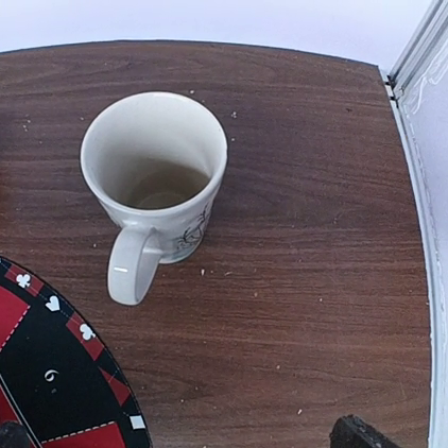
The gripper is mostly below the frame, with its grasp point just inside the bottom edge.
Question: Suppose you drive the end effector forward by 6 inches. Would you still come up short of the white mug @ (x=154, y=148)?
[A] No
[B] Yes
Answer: [B]

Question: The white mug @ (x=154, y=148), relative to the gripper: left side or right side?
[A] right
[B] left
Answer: [B]

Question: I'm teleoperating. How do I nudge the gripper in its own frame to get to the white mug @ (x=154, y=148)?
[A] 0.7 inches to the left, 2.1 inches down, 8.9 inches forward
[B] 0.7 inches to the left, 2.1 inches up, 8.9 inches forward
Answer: [B]

